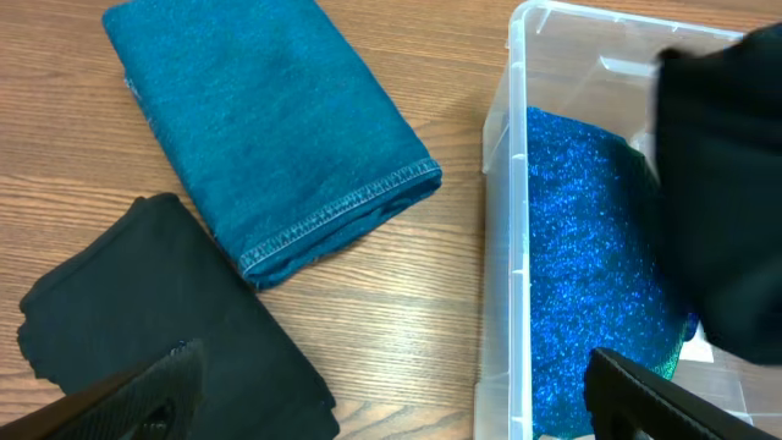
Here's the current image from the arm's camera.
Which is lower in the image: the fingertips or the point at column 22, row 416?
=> the point at column 22, row 416
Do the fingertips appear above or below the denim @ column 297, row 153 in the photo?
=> below
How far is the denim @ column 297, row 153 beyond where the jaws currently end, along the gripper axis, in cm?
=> ~25.1 centimeters
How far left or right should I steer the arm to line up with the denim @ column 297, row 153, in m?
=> 0.079 meters to the left
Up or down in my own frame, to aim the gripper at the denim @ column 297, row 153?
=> down
